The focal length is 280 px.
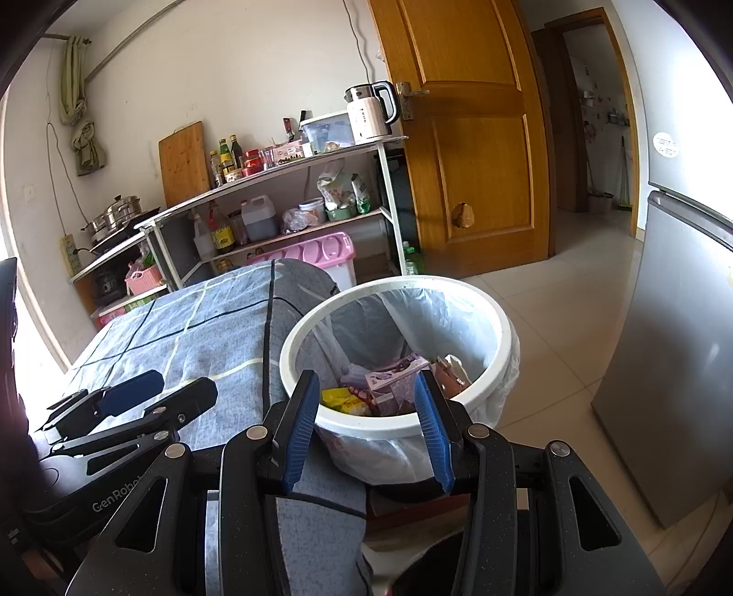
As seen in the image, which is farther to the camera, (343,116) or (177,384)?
(343,116)

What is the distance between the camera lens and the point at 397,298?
1.295 ft

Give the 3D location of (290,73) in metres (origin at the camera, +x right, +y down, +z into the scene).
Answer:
(-0.391, -1.242, 1.066)

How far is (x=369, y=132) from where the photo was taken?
2.869 ft

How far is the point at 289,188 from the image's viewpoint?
1.367 m

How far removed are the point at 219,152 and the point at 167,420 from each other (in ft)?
5.094

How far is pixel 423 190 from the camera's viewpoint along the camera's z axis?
1.166 meters

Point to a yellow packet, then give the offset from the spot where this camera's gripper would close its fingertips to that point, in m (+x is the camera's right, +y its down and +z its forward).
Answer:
[341, 398], offset (-0.026, 0.064, 0.176)

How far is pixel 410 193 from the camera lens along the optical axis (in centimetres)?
125.6

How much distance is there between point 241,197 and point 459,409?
1.507 m

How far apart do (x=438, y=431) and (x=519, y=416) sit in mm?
783

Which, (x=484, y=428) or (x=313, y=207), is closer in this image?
(x=484, y=428)

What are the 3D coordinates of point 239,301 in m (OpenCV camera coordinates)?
(-0.208, -0.011, 0.439)

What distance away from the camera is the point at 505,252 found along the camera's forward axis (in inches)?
52.49

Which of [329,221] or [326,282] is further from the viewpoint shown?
[329,221]

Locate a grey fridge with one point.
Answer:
[678, 367]

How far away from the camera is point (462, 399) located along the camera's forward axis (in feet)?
0.643

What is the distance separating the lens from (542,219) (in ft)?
4.101

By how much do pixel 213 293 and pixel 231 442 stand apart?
51.3 centimetres
